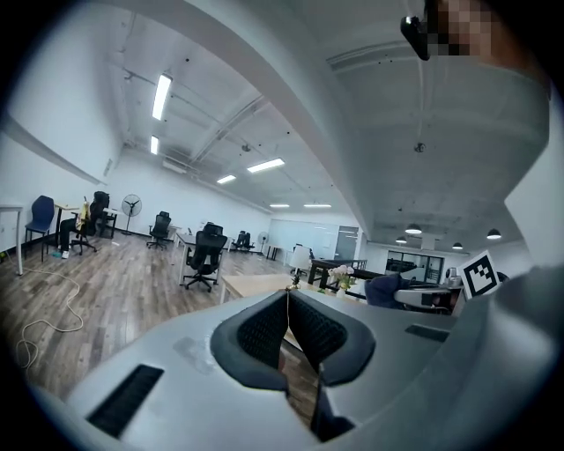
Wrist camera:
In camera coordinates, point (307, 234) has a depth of 5.908 m.
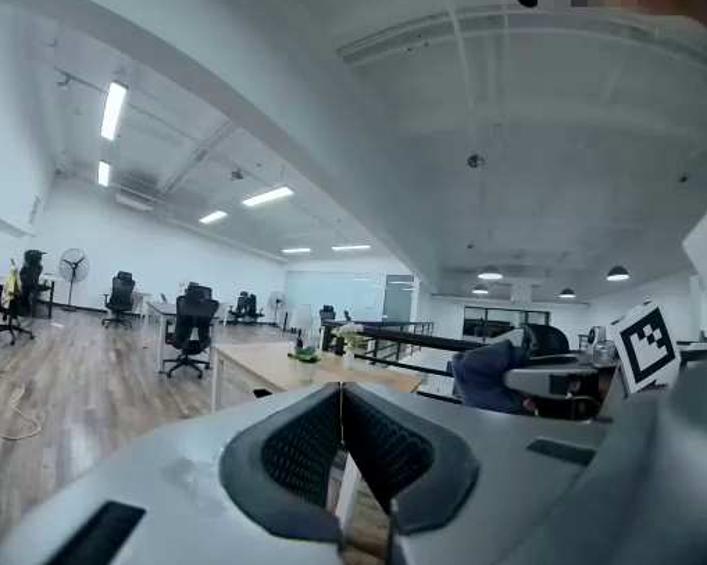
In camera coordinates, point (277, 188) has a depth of 2.951 m.
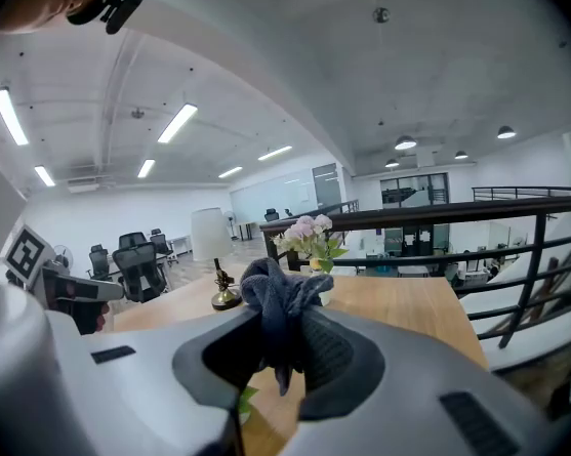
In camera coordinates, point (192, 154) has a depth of 4.268 m.
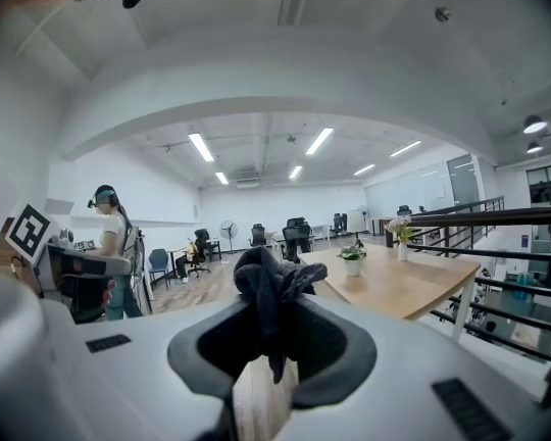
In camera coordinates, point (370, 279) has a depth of 0.706 m.
